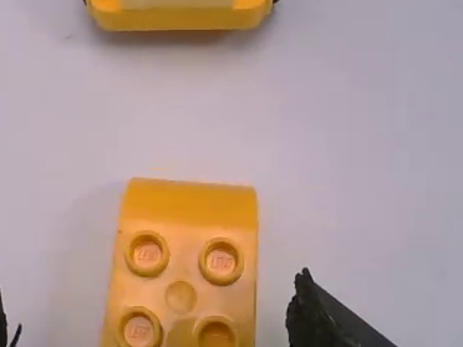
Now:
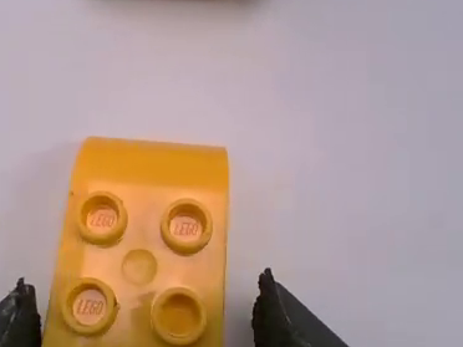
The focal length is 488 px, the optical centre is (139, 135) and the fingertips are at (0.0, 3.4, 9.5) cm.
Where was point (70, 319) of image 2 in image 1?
[122, 343]
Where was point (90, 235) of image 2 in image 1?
[137, 268]
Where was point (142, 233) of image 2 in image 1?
[182, 266]
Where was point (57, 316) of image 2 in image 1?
[111, 341]
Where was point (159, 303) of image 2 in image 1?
[199, 329]
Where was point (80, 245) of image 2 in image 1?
[129, 277]
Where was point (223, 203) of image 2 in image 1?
[253, 239]
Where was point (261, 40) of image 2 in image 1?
[261, 79]
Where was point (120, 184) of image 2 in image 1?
[162, 223]
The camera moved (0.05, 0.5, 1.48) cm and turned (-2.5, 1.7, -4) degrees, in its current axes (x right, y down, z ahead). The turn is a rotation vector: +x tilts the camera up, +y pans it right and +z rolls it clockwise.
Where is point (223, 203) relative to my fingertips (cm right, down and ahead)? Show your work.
In image 1: (253, 239)
Lens distortion: too large to triangulate
Estimated depth: about 9.2 cm
Right of the camera = (x - centre x) * depth / focal length = (223 - 139) * 9.2 / 488 = 1.6 cm
Down from the camera = (y - centre y) * depth / focal length = (203 - 135) * 9.2 / 488 = 1.3 cm
From the fingertips = (right, down, depth) - fingertips = (1.6, 1.3, 9.2) - (0.0, 3.4, 9.5) = (1.6, -2.1, -0.3) cm
If I closed now, would that point be between the fingertips? no
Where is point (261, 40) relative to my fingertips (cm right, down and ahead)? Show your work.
In image 1: (261, 79)
Lens distortion: small
Corrected for the turn = (261, 79) rotated by (2.5, -1.7, 4) degrees = (251, 66)
Disparity in y = 66 - 40 = 26 px
Pixels from centre = 66 - 135 = -69 px
Depth = (focal length * move down - pixels from centre * move ahead) / disparity = (488 * 0.5 - (-69) * 1.48) / 26 = (244 - (-102.12)) / 26 = 346.12 / 26 = 13.3 cm
Right of the camera = (x - centre x) * depth / focal length = (261 - 139) * 13.3 / 488 = 3.3 cm
Down from the camera = (y - centre y) * depth / focal length = (40 - 135) * 13.3 / 488 = -2.6 cm
From the fingertips = (right, down, depth) - fingertips = (3.3, -2.6, 13.3) - (0.0, 3.4, 9.5) = (3.3, -6.0, 3.8) cm
If I closed now, would that point be between the fingertips? no
